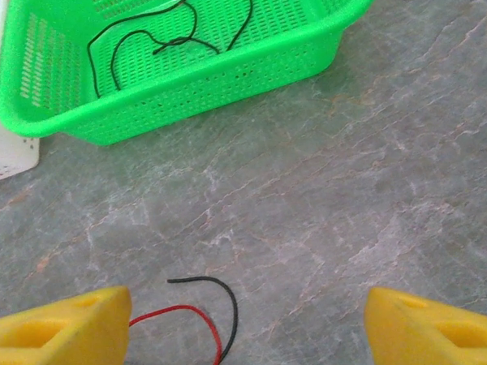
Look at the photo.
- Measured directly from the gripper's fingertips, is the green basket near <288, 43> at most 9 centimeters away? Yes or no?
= No
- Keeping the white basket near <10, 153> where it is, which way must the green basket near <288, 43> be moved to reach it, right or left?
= left
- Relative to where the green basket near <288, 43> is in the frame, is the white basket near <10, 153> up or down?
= down
